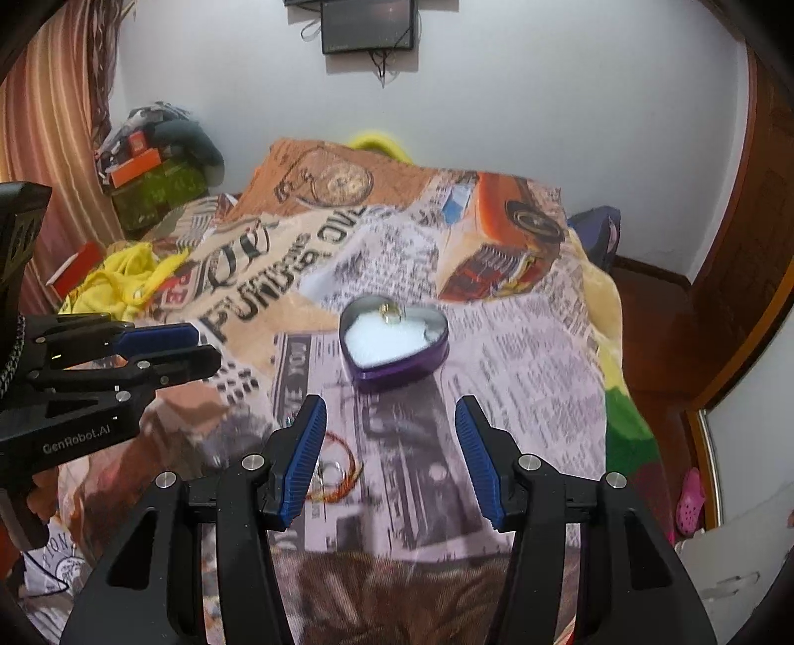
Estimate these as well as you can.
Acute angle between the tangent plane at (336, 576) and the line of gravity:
90°
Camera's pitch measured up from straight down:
49°
